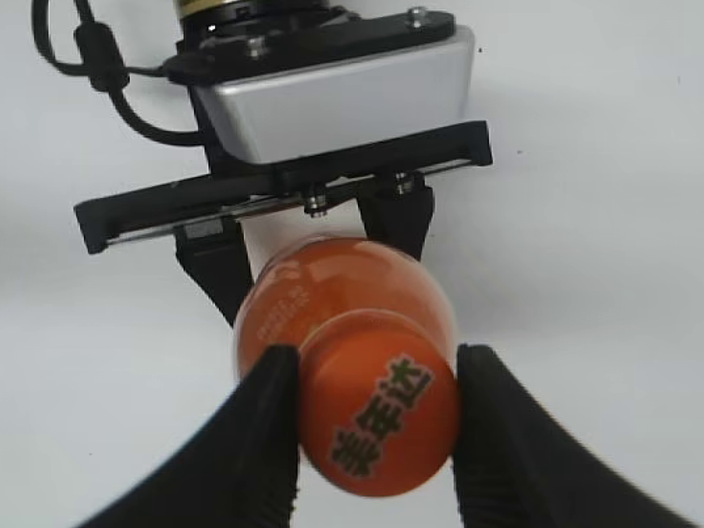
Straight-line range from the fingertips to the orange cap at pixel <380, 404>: 1.6 cm.
